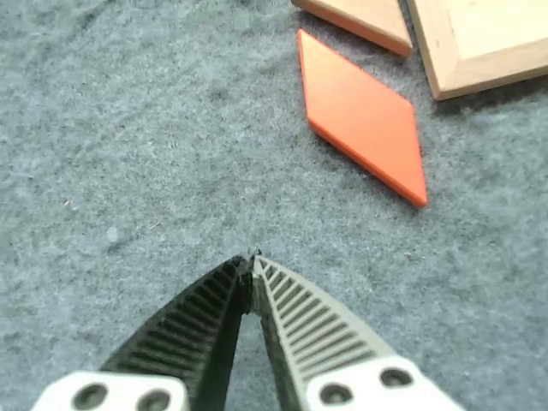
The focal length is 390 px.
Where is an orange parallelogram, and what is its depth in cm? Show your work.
Pixel: (364, 116)
Edge pixels: (338, 150), (385, 85)
Size in pixels = sqrt((385 - 338)^2 + (150 - 85)^2) = 80 px
Actual size ≈ 2.6 cm
Depth = focal length * actual size / size in pixels = 390 * 2.6 / 80 = 12.7 cm
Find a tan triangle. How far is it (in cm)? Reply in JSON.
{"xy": [360, 17], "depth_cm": 13.4}
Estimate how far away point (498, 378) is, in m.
0.12
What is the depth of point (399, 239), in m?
0.13
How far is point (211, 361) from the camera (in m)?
0.09
